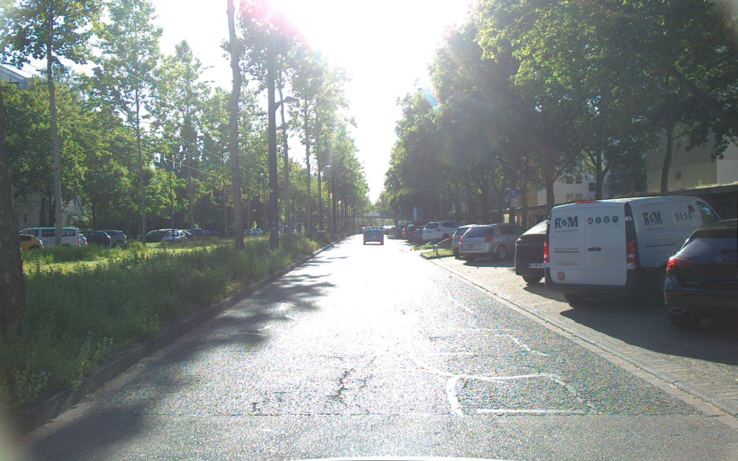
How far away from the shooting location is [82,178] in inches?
2101

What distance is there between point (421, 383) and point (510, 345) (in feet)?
7.32

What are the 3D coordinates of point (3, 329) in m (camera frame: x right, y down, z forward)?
(-3.61, 0.95, 6.04)

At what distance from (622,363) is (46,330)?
5.92 m

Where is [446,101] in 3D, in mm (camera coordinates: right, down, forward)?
(5098, -8514, 44302)

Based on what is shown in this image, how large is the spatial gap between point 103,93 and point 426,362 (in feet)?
123

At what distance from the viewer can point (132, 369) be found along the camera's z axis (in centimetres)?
655

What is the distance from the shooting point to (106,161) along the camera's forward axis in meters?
66.2

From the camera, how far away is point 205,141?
218 feet

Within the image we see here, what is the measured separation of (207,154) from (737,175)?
168ft

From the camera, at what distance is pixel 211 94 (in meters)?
53.5

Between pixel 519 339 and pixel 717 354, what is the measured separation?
94.6 inches

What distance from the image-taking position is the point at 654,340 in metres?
8.08

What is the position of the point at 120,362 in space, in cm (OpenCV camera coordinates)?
(-262, 133, 639)

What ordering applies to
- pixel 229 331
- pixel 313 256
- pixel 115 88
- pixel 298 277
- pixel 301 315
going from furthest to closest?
pixel 115 88
pixel 313 256
pixel 298 277
pixel 301 315
pixel 229 331

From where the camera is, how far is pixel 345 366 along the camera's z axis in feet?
22.3

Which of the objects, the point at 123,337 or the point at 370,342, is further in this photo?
the point at 370,342

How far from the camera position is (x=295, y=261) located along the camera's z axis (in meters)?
24.1

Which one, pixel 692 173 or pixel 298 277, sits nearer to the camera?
pixel 298 277

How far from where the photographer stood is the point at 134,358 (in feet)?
22.3

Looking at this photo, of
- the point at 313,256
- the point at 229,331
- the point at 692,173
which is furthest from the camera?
the point at 692,173

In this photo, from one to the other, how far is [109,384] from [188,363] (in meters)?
1.10
